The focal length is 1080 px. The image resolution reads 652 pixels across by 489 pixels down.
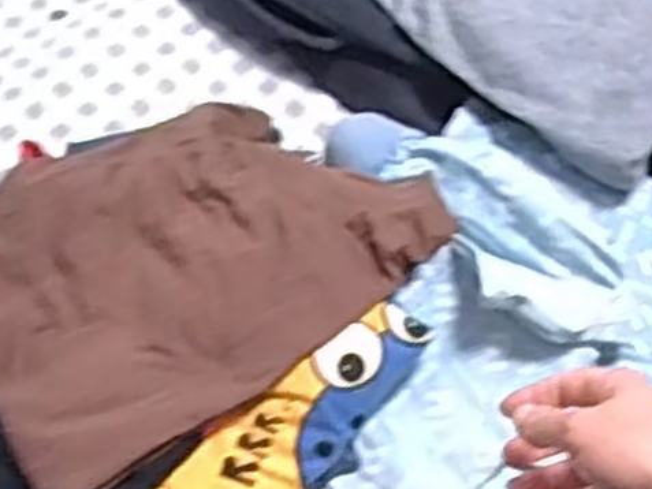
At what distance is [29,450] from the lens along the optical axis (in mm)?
694

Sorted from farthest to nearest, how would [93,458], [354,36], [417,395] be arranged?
1. [354,36]
2. [417,395]
3. [93,458]

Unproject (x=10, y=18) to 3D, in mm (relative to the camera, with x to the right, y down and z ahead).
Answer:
(-271, -199, 986)

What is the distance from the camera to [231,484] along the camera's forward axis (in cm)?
70.8

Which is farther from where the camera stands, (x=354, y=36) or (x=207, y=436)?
(x=354, y=36)

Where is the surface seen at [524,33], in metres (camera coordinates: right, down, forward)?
(0.146, -0.155, 0.776)

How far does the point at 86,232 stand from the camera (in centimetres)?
76.2

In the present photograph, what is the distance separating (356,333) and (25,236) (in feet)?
0.766

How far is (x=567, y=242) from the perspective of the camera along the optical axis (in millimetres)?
720

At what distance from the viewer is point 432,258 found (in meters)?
0.761

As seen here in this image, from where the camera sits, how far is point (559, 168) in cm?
80.7

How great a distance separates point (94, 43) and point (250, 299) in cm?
33.4

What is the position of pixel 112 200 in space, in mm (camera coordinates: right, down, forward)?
(-143, -31, 768)

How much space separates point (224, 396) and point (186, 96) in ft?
1.002

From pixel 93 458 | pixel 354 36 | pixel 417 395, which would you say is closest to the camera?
pixel 93 458

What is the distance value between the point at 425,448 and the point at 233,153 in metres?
0.249

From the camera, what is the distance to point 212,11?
0.934 meters

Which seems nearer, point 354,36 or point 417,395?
point 417,395

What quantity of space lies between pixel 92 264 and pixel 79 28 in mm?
289

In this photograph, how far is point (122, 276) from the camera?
2.464 feet

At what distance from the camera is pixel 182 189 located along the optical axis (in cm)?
77.2

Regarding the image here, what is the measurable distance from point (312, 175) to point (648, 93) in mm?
246

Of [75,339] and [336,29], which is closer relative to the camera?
[75,339]
